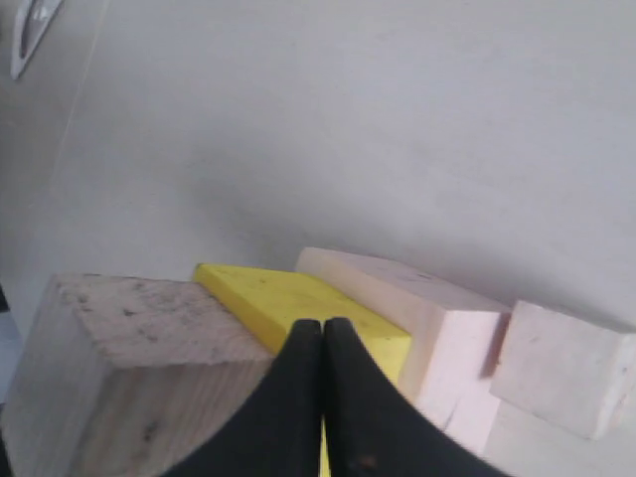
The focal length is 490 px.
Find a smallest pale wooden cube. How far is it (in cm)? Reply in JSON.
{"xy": [566, 368], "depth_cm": 17.6}
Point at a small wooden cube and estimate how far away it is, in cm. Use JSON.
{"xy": [455, 327], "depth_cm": 17.4}
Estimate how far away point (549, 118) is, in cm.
23.7
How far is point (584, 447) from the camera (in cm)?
20.5
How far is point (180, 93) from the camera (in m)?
0.498
